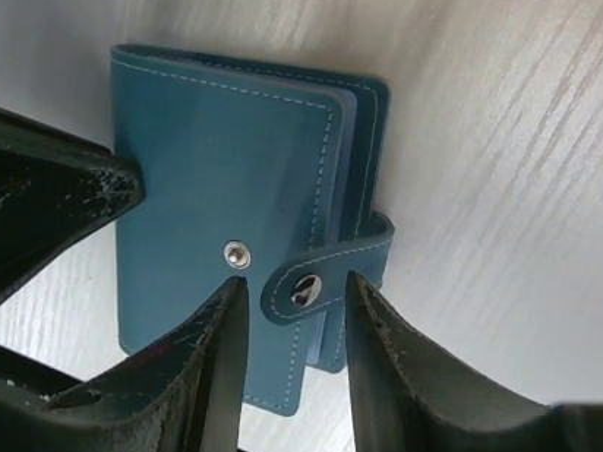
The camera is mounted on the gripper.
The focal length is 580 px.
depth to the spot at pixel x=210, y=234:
18cm
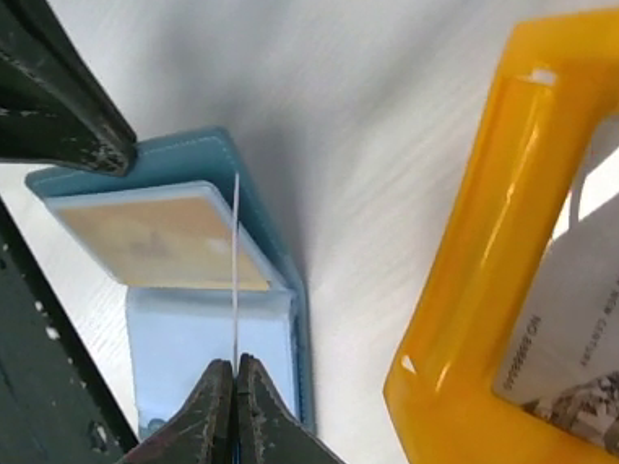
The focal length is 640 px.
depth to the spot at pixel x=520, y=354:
19cm
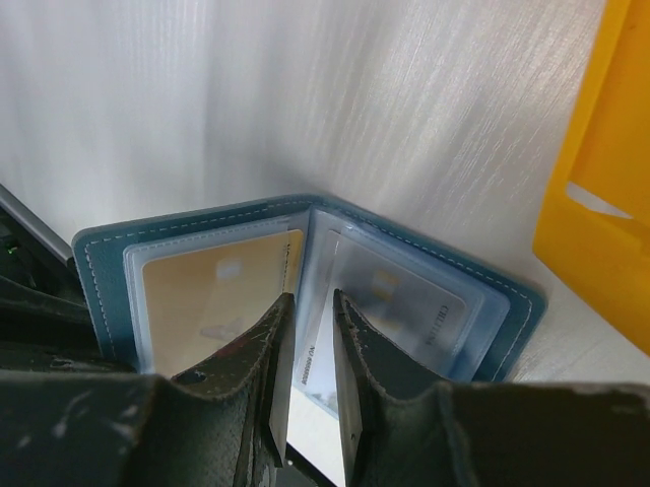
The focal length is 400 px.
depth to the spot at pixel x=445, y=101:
11cm
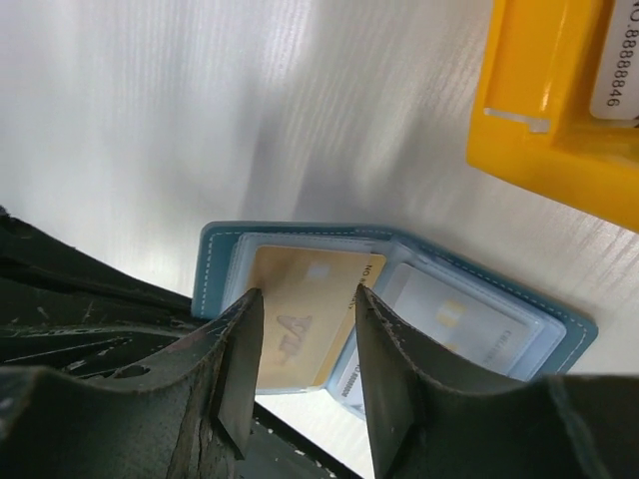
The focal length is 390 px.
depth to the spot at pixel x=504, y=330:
15cm
